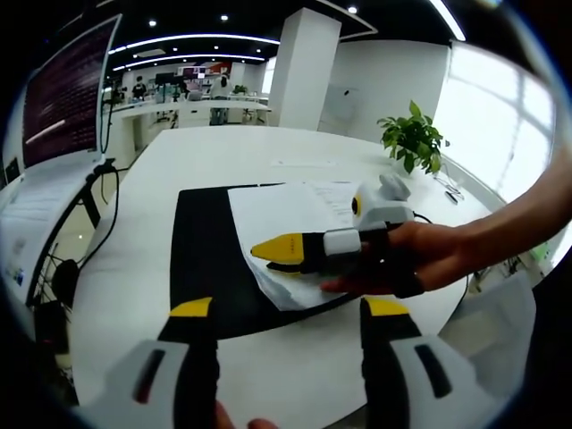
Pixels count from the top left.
### Give me the depth of point <368, 243>.
a. 0.1 metres
b. 0.2 metres
b

### Give me the depth of point <276, 160>.
a. 0.6 metres
b. 0.9 metres
c. 0.2 metres
d. 0.4 metres
a

### Give me the depth of point <195, 128>.
a. 0.8 metres
b. 0.6 metres
a

